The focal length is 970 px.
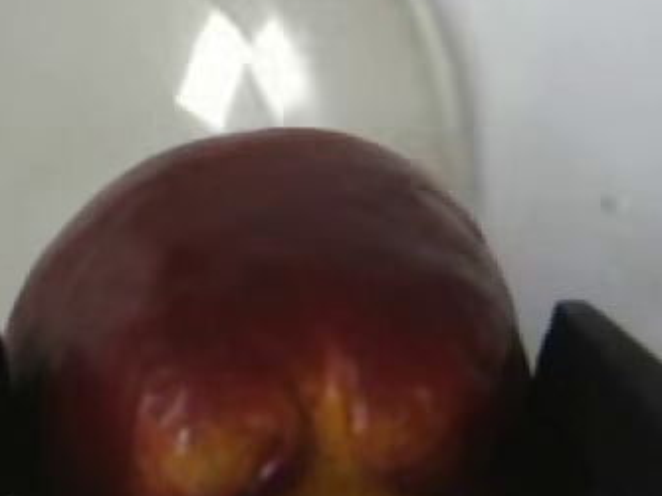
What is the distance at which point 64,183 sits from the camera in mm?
228

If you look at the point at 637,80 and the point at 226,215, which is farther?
the point at 637,80

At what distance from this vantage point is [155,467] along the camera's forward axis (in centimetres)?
9.3

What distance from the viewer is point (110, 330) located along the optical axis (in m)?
0.102

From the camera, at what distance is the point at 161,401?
9.5 centimetres

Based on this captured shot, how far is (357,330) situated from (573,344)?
0.027 m

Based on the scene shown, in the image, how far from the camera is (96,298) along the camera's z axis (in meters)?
0.107

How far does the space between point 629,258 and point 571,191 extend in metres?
0.019

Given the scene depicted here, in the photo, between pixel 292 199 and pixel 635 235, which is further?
pixel 635 235

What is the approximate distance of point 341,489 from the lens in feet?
0.315

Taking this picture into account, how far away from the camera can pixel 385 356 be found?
9.8 centimetres

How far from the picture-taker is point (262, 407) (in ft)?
0.308

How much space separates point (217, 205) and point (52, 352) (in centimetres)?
2.5

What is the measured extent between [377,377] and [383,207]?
2.6cm

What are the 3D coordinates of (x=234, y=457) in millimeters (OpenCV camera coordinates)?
(-9, 20, 92)

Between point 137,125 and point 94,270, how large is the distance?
0.118 metres

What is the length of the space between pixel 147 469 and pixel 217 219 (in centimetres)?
3.0

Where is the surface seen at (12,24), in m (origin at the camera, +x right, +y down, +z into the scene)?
(-0.075, -0.053, 0.225)

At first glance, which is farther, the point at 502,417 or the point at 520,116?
the point at 520,116

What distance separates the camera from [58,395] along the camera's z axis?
10.3cm

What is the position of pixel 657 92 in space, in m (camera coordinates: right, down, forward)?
(0.069, -0.033, 0.208)
